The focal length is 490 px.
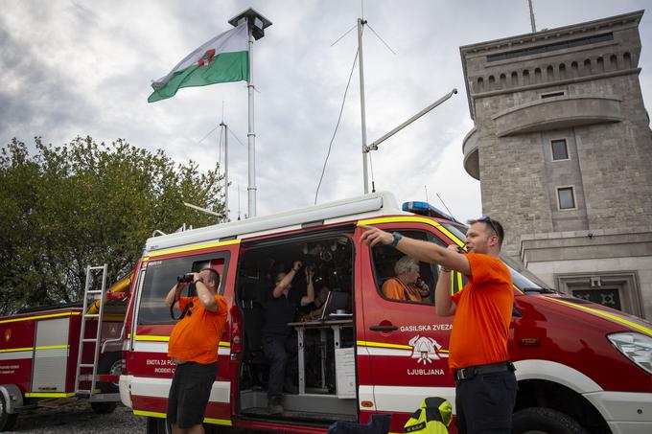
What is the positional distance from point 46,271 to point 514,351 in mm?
21882

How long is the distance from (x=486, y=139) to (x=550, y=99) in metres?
4.28

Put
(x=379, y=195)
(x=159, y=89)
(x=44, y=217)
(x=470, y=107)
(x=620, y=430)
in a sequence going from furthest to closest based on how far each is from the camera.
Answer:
(x=470, y=107), (x=44, y=217), (x=159, y=89), (x=379, y=195), (x=620, y=430)

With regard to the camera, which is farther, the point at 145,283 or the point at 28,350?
the point at 28,350

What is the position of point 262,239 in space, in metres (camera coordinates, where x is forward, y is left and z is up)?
(5.77, 0.76, -0.27)

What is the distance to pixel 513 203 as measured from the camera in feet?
97.5

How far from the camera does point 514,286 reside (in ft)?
13.5

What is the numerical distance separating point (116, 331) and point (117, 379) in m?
0.90

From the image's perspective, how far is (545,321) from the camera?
3.76 m

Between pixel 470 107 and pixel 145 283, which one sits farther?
pixel 470 107

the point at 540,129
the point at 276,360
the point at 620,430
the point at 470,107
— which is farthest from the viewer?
the point at 470,107

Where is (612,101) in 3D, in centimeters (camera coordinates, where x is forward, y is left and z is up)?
(2861, -1683, 682)

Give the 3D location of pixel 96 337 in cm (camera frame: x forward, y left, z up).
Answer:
(838, 395, -208)

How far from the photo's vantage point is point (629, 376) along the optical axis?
11.1ft

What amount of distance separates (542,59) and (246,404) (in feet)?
104

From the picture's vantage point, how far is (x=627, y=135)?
93.1 ft

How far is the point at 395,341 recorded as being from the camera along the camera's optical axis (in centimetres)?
435

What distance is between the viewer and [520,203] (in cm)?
2956

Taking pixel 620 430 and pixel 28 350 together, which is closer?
pixel 620 430

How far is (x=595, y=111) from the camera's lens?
28234 millimetres

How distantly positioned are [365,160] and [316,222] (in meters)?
8.78

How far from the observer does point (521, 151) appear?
1182 inches

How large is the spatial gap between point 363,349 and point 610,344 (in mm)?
2009
